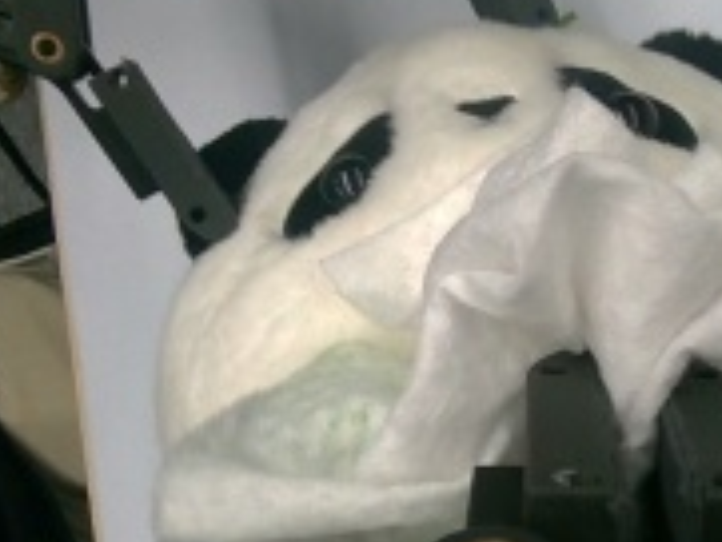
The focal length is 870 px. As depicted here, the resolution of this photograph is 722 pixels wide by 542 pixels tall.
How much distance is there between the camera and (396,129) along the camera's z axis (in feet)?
0.474

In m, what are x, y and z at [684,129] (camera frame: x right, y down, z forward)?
(0.048, -0.022, 0.126)

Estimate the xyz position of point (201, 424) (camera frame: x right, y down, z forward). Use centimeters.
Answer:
(-2.2, 2.2, 12.8)

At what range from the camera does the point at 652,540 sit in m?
0.082

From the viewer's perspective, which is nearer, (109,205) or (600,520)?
(600,520)

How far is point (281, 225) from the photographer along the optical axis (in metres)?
0.159

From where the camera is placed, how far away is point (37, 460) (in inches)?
14.86

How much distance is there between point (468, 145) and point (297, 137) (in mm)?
56

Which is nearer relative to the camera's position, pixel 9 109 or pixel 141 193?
pixel 141 193

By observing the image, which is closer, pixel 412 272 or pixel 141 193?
pixel 412 272

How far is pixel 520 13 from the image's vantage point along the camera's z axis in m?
0.179

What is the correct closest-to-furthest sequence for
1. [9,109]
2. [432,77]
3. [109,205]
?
[432,77]
[109,205]
[9,109]

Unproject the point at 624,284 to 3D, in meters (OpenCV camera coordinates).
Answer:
(0.029, 0.001, 0.092)

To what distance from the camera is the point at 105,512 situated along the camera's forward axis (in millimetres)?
253

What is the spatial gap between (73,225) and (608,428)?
0.800 ft

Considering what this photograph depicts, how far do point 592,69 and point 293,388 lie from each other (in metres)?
0.077

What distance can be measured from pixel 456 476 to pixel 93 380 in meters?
0.196

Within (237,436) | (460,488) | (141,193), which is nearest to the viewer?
(460,488)

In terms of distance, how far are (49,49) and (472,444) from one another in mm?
115

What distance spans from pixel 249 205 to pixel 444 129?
2.08 inches

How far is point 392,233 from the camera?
122 millimetres

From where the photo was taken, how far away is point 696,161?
0.118 metres

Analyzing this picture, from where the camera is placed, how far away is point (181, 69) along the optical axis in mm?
309
